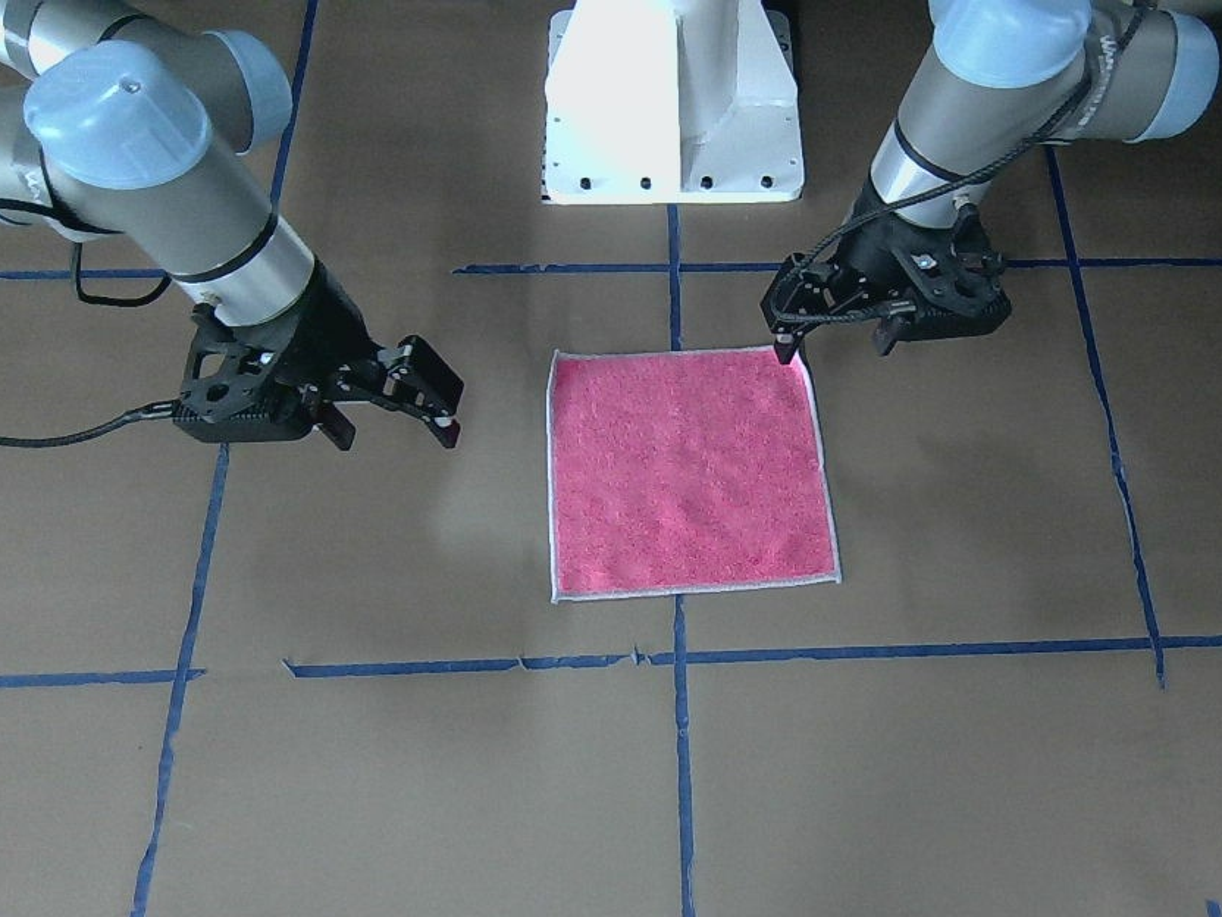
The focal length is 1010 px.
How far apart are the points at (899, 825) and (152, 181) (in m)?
0.644
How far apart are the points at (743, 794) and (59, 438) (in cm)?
66.0
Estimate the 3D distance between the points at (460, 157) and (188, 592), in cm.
50.6
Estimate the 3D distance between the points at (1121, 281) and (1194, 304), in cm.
7.5
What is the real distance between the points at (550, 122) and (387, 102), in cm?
17.5
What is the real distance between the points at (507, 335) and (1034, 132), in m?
0.532
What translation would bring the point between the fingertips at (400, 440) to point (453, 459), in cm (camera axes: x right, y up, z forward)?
0.8, -0.6, 11.3
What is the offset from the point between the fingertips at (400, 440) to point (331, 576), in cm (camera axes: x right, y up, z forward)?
-7.8, -10.8, 6.0
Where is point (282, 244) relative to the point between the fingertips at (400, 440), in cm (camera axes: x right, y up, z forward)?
-0.9, 10.0, -17.9
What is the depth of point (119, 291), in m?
0.962
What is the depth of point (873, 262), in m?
0.694
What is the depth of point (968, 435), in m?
0.932
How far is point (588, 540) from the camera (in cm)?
87.2
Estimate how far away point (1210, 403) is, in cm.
96.1
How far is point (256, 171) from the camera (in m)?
1.020
